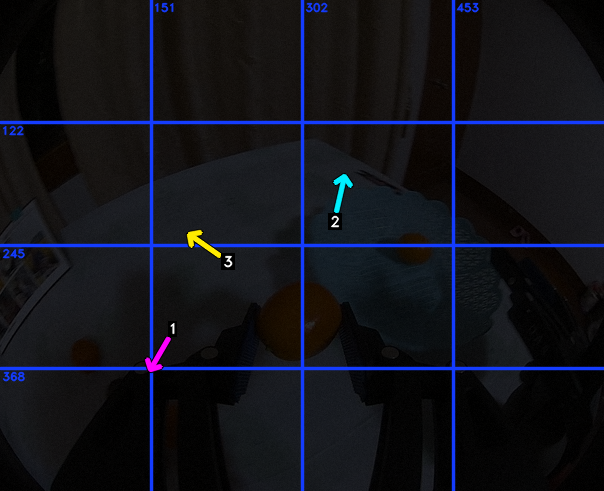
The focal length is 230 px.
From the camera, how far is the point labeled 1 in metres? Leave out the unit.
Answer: 0.060
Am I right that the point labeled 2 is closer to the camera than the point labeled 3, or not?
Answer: no
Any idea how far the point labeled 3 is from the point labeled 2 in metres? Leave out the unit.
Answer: 0.283
